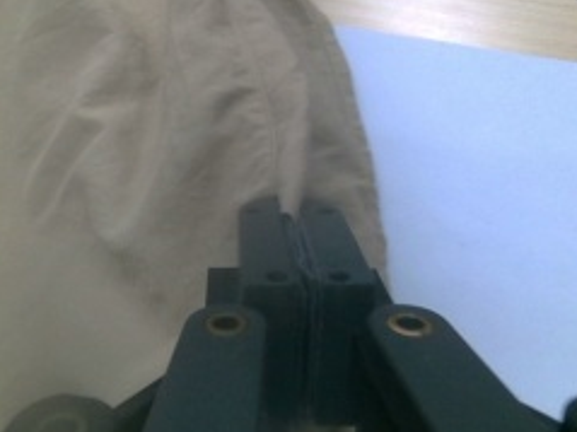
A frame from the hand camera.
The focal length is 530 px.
1. Pick the nearer of pixel x=44, y=372 and pixel x=80, y=131.
pixel x=44, y=372
2. Roughly how far is pixel x=503, y=165 from pixel x=566, y=230 in the actual scene (inches)? Number only.
1.4
3. Work out how far pixel x=80, y=131 is from pixel x=508, y=143. Answer in inches. Number only.
6.9
